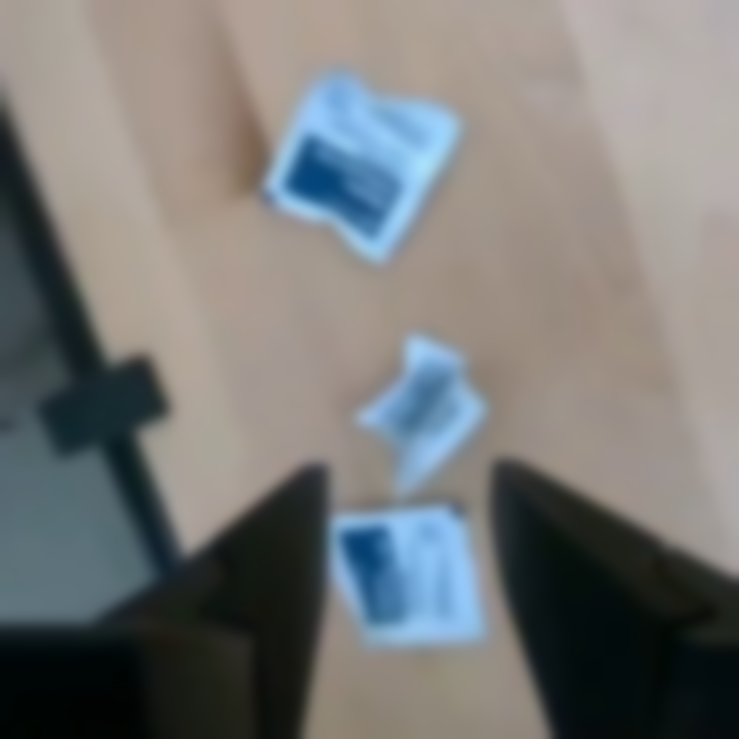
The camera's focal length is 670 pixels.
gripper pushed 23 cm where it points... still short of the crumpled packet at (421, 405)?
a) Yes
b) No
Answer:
b)
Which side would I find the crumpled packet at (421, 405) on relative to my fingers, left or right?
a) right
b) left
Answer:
a)
